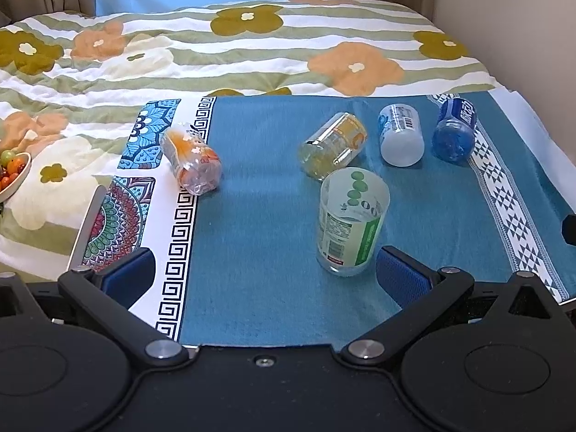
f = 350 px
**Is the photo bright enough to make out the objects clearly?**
Yes, the scene is well lit and the objects are easy to make out.

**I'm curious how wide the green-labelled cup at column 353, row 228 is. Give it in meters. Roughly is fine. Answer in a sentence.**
From the image, the width of the green-labelled cup at column 353, row 228 is estimated at 0.06 m.

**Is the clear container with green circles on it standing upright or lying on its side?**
Standing upright

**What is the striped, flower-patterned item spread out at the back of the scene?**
A bedspread or blanket

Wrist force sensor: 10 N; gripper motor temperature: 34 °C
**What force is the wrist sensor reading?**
The wrist force sensor reads 10 N.

